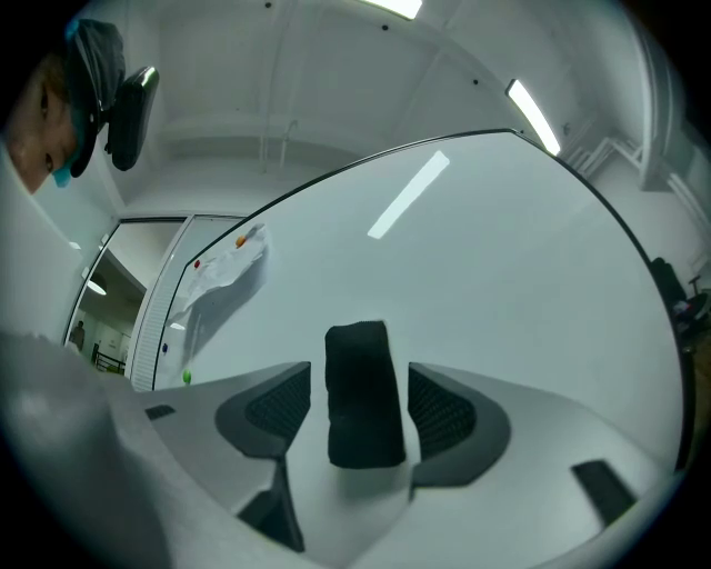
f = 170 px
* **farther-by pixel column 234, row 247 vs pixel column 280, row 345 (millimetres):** 182
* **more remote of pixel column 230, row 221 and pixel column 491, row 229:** pixel column 230, row 221
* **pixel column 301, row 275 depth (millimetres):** 229
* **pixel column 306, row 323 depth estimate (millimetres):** 189
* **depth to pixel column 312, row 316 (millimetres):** 190
